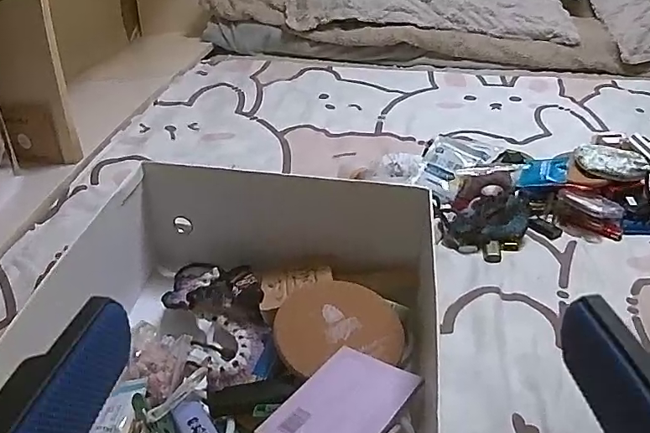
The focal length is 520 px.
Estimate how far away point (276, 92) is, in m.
0.939
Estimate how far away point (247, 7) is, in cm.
112.8
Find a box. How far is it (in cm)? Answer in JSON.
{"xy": [171, 216], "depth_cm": 46.9}
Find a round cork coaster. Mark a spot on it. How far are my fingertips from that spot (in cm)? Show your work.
Where the fingertips would meet: at (340, 289), depth ≈ 13.1 cm
Round cork coaster: at (330, 314), depth ≈ 37.3 cm
Forward = object depth - fingertip depth = 37.3 - 13.1 = 24.2 cm
Right of the fingertips ≈ -0.8 cm
Down from the fingertips ≈ 8.5 cm
Straight-line distance = sqrt(forward^2 + right^2 + down^2) = sqrt(24.2^2 + (-0.8)^2 + 8.5^2) = 25.7 cm
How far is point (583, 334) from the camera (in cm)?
9.7
